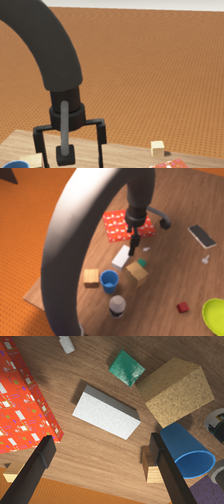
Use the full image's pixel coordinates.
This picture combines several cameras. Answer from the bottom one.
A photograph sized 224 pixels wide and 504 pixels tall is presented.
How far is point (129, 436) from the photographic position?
0.984 feet

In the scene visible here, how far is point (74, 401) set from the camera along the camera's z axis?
0.829ft

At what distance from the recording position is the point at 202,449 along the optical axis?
20.2cm

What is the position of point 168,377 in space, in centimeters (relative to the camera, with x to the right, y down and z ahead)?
(7.6, -5.7, 17.8)

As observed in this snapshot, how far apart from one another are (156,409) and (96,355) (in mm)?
126

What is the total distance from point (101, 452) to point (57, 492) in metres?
1.517

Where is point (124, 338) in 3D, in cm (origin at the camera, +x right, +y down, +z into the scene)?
(1.9, -12.2, 19.9)

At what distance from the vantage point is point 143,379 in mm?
231

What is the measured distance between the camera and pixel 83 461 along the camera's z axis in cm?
34.3

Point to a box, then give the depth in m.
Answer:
[175, 390], 0.163 m

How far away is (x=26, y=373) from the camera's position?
8.38 inches

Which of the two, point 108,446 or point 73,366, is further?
point 108,446

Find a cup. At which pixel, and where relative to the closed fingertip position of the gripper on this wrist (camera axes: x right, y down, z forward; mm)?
(185,446), offset (128, 18, 64)

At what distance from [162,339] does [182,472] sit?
225 millimetres

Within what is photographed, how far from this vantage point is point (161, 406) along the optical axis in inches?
6.86

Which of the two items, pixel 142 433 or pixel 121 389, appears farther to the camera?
pixel 142 433

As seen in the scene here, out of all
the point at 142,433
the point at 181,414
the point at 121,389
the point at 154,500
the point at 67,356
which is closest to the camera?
the point at 181,414

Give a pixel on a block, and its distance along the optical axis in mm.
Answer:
[106, 413], 226 mm

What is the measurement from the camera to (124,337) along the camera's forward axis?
198 millimetres

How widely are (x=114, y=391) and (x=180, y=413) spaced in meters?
0.116

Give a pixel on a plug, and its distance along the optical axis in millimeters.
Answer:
(66,344), 192 millimeters
